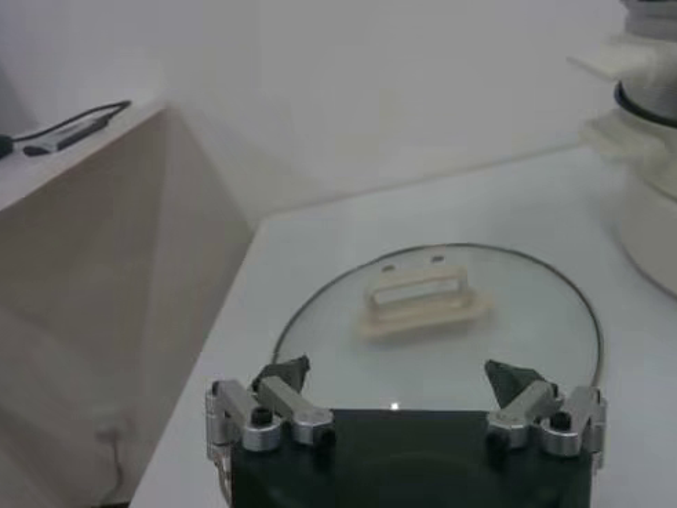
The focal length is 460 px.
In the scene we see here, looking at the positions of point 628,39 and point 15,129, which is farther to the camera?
point 15,129

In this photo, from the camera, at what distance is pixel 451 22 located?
1.831 ft

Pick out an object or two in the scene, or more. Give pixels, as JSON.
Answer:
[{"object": "round clear glass cover", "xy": [440, 325]}]

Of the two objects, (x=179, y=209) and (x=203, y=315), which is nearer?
(x=179, y=209)

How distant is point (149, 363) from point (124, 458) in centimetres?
33.0

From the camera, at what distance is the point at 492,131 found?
0.62 meters

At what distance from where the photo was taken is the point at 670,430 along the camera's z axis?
26.3cm

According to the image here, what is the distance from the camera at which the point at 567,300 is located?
376 millimetres

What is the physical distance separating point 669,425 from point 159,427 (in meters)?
0.98

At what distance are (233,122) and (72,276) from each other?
0.41 meters

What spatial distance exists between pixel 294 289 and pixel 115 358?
569 mm

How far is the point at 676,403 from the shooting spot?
0.27 meters

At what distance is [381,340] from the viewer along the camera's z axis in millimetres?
403

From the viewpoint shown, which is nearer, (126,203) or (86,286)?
(126,203)

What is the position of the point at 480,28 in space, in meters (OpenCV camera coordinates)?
(0.180, -0.285, 0.558)

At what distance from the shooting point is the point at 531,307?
38.3 cm

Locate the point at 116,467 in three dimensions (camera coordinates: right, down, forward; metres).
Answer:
(-0.512, 0.494, 1.094)

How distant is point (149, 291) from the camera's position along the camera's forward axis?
0.82m
